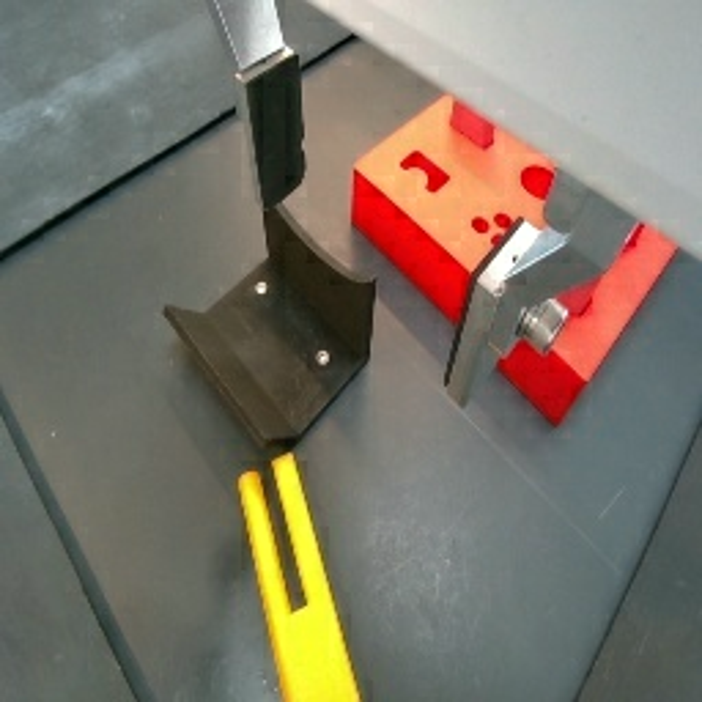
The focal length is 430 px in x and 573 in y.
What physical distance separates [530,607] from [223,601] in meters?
0.193

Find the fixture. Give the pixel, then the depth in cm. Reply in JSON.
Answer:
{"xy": [275, 333], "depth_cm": 34.9}

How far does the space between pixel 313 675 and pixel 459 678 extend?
0.086 meters

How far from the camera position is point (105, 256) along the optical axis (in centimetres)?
39.2

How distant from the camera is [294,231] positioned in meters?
0.329

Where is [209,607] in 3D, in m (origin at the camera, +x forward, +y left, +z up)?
(0.264, 0.083, -0.120)

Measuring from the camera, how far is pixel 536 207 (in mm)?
357

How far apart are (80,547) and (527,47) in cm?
32.1

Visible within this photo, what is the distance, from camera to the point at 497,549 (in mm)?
283

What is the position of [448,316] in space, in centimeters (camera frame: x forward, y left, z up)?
(36.6, -9.0, 2.2)

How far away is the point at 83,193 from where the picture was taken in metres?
0.415

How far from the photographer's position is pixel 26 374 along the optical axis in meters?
0.335

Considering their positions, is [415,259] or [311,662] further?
[415,259]

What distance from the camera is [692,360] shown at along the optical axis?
35.3cm

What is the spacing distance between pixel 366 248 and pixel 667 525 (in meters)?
0.278

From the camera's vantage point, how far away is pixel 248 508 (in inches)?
10.91

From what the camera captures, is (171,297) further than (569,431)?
Yes

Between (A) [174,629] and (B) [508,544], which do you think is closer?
(A) [174,629]
